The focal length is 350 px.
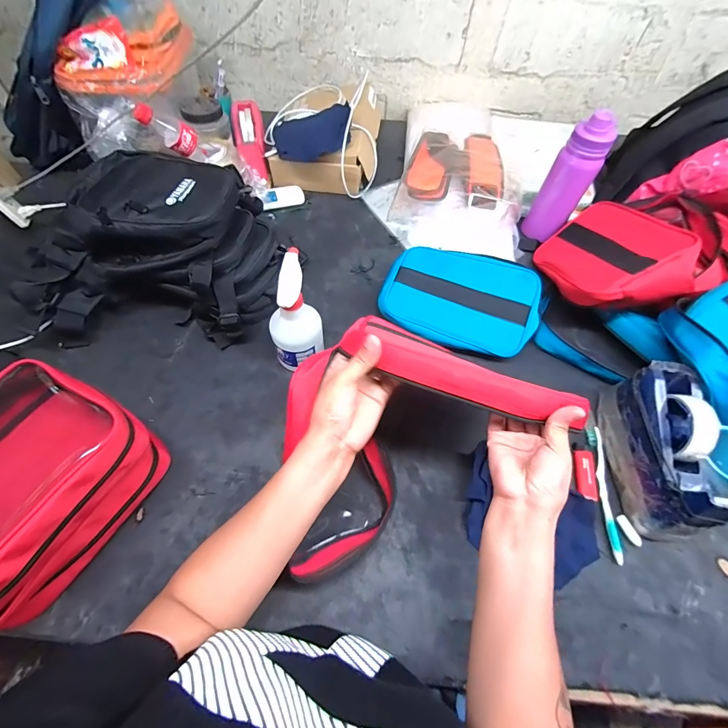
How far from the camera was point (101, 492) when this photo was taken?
1.259 feet

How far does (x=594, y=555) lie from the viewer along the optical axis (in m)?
0.46

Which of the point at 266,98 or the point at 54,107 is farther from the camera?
the point at 266,98

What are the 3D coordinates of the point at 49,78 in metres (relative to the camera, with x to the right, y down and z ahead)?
(-0.605, -0.547, 0.637)

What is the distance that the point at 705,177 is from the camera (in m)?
0.60

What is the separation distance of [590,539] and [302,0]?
1.26 meters

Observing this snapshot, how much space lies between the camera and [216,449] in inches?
19.84

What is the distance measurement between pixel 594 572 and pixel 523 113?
44.91 inches

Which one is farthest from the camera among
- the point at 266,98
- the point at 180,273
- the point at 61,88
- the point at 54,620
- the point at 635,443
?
the point at 266,98

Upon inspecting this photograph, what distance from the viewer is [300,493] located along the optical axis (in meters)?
0.32

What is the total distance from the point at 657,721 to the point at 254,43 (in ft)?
7.01

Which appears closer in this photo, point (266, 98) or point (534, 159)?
point (534, 159)

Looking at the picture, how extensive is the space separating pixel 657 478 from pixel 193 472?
608 mm

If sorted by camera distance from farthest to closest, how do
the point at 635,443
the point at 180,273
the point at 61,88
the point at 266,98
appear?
the point at 266,98 > the point at 61,88 > the point at 180,273 > the point at 635,443

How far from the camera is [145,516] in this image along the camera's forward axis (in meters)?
0.46

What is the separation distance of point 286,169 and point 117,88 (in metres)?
0.33

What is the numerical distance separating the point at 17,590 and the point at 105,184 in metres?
0.55

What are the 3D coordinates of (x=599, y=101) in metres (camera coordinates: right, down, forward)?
(0.638, -0.715, 0.957)

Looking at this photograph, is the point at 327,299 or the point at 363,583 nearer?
the point at 363,583

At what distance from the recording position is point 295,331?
0.50 metres

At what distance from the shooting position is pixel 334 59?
92.9 centimetres

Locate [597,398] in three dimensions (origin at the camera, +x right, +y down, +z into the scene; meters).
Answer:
(0.370, 0.054, 0.568)

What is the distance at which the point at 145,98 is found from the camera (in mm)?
609
